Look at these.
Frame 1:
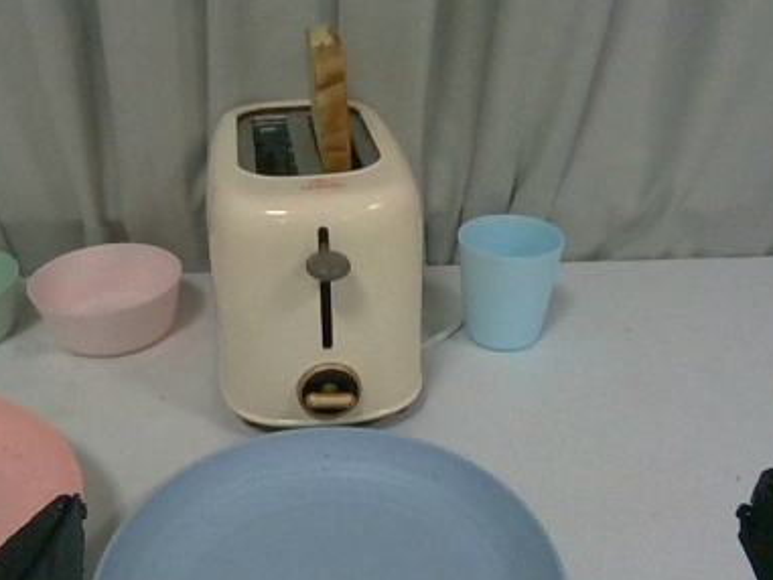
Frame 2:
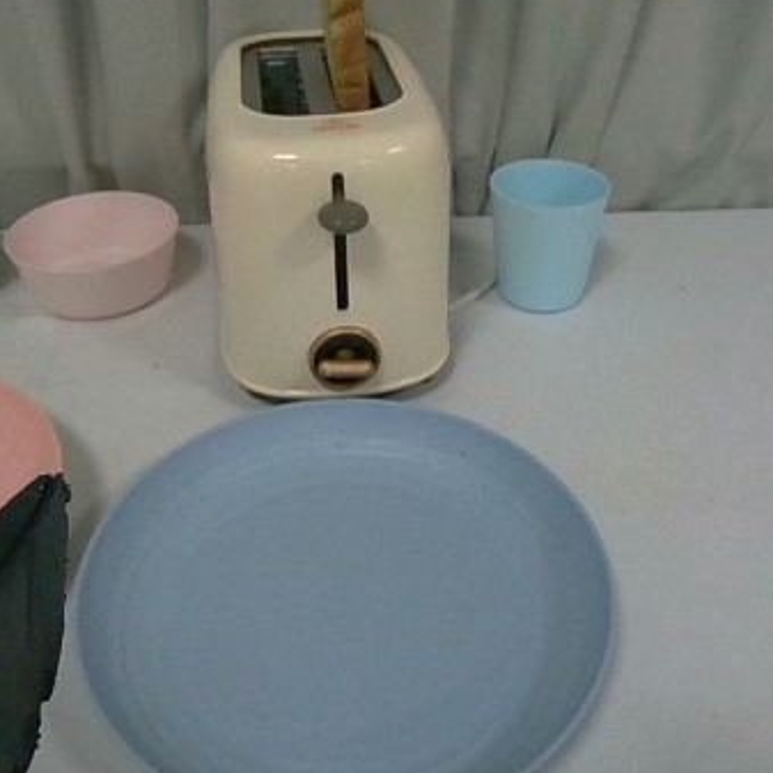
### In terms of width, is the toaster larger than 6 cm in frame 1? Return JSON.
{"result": true}

